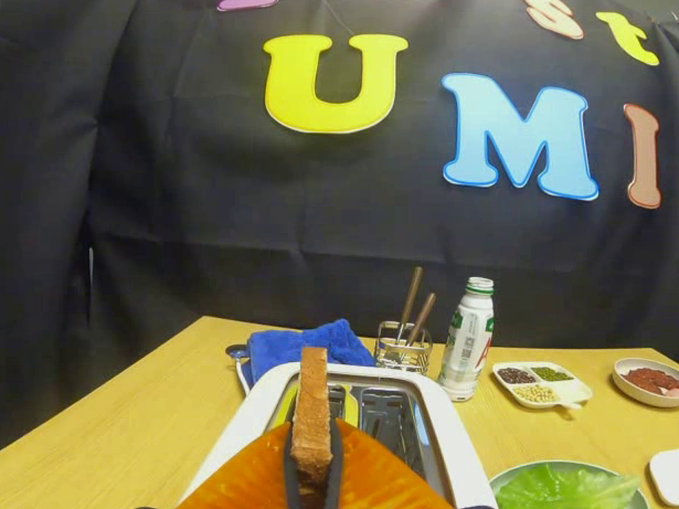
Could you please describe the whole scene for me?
An orange gripper is holding a brown, bread-like slice above a white-rimmed container on a light wooden table. Around it are a blue cloth, a wire holder with sticks in it, a white bottle, a small divided dish, a bowl of reddish food and a plate of leafy greens. Behind the table hangs a black cloth decorated with colorful letters.
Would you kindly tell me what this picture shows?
It shows a gripper holding a brown, bread-like slice over a table set with food and other items, in front of a black backdrop with colorful letters.
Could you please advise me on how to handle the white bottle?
Please grasp it gently around its body and keep it upright, as it appears to have no cap on.
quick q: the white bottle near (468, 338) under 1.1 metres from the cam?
Yes
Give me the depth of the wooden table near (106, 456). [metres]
Around 0.258 metres
